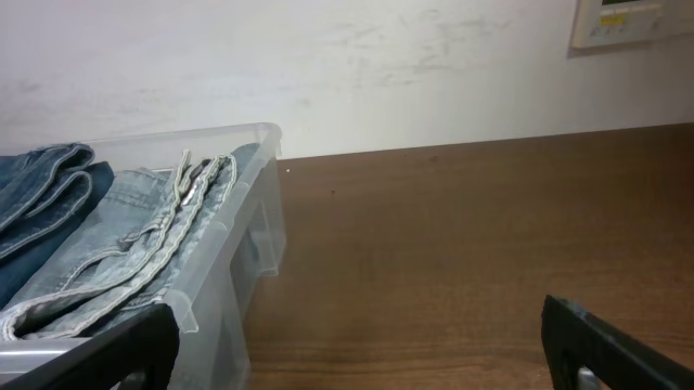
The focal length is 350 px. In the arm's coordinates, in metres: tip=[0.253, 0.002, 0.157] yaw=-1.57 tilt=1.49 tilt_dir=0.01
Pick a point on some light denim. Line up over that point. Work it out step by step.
Light denim: at (128, 259)
Going straight down, the gripper lands: below the picture
Offset right in the picture: about -0.153 m
Offset up in the picture: about 0.117 m
Picture right, in the arm's axes = (cos(yaw), sin(yaw)) = (cos(-1.57), sin(-1.57)) = (0.001, -1.000)
Picture up, in the arm's axes = (-sin(yaw), cos(yaw)) = (1.000, 0.001)
Move = offset right * picture right + offset up * picture up = -0.153 * (0.001, -1.000) + 0.117 * (1.000, 0.001) = (0.117, 0.153) m
Goal = tip + move = (0.253, 0.002) + (0.117, 0.153) = (0.370, 0.155) m
Length of the move = sqrt(0.117^2 + 0.153^2) = 0.193 m
Already lined up (within 0.02 m)? 0.193 >= 0.02, so no
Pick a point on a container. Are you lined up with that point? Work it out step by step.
Container: at (203, 362)
Going straight down, the gripper lands: below the picture
Offset right in the picture: about -0.091 m
Offset up in the picture: about 0.062 m
Picture right, in the arm's axes = (cos(yaw), sin(yaw)) = (cos(-1.57), sin(-1.57)) = (0.001, -1.000)
Picture up, in the arm's axes = (-sin(yaw), cos(yaw)) = (1.000, 0.001)
Move = offset right * picture right + offset up * picture up = -0.091 * (0.001, -1.000) + 0.062 * (1.000, 0.001) = (0.062, 0.091) m
Goal = tip + move = (0.253, 0.002) + (0.062, 0.091) = (0.315, 0.093) m
Length of the move = sqrt(0.062^2 + 0.091^2) = 0.110 m
Lined up (within 0.02 m)? 0.110 >= 0.02, so no
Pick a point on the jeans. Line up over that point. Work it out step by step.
Jeans: at (25, 260)
Going straight down, the gripper lands: below the picture
Offset right in the picture: about -0.259 m
Offset up in the picture: about 0.145 m
Picture right, in the arm's axes = (cos(yaw), sin(yaw)) = (cos(-1.57), sin(-1.57)) = (0.001, -1.000)
Picture up, in the arm's axes = (-sin(yaw), cos(yaw)) = (1.000, 0.001)
Move = offset right * picture right + offset up * picture up = -0.259 * (0.001, -1.000) + 0.145 * (1.000, 0.001) = (0.145, 0.259) m
Goal = tip + move = (0.253, 0.002) + (0.145, 0.259) = (0.398, 0.261) m
Length of the move = sqrt(0.145^2 + 0.259^2) = 0.297 m
Already lined up (within 0.02 m)? 0.297 >= 0.02, so no
